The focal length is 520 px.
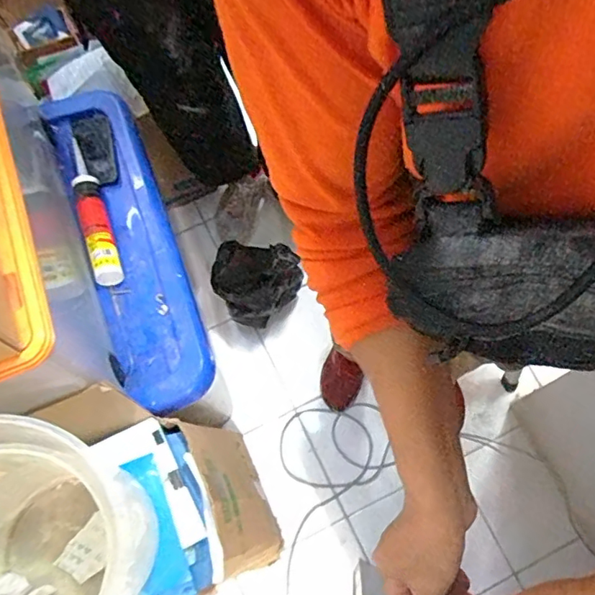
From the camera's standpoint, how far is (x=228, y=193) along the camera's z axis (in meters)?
1.488

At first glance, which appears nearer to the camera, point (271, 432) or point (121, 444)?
point (121, 444)

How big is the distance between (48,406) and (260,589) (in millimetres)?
706

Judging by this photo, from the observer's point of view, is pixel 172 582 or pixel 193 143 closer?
pixel 172 582

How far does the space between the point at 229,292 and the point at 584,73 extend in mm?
1135

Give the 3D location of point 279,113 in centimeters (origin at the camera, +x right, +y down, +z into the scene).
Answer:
(-0.8, -10.1, 31.3)

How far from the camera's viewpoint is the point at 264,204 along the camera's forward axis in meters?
1.514

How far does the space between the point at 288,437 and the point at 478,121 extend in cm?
117.3

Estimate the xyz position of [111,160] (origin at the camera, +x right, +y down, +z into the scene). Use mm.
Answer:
(-346, -251, 1086)

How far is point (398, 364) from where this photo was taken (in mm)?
388

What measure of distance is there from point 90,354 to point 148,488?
0.818 ft

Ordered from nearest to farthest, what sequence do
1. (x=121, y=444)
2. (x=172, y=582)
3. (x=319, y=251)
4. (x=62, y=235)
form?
1. (x=319, y=251)
2. (x=172, y=582)
3. (x=121, y=444)
4. (x=62, y=235)

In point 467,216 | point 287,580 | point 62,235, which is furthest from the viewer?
point 287,580

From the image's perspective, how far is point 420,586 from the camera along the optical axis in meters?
0.370

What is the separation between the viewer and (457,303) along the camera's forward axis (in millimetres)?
253

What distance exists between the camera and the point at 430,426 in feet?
1.263

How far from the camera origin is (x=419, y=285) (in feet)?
0.833

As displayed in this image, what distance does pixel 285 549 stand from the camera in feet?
3.907

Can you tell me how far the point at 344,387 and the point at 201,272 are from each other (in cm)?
50.1

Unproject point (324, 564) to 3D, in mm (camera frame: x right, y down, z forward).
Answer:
(68, 640, 1180)

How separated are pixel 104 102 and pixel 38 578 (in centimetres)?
92.1

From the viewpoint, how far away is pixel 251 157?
4.707 ft

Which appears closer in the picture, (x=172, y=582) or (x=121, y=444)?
(x=172, y=582)
